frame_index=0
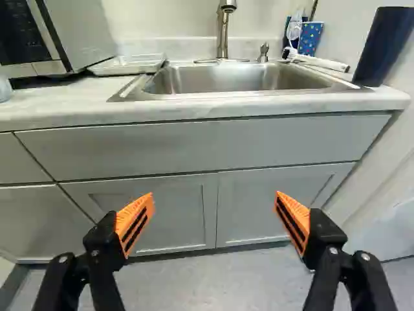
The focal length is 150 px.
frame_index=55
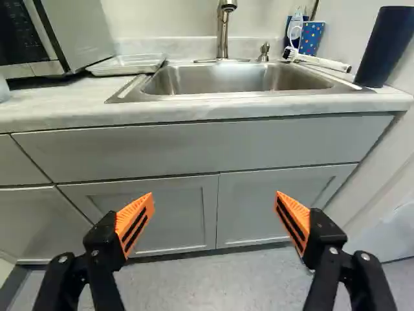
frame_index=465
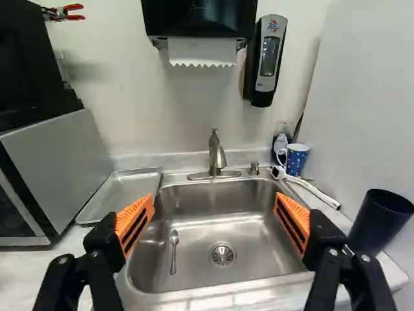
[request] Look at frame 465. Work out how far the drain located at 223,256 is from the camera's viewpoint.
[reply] Roughly 61.9 centimetres from the viewpoint.
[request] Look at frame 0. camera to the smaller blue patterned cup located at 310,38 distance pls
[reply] Maybe 62.6 centimetres.
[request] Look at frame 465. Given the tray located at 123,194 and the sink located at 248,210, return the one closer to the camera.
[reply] Should be the tray.
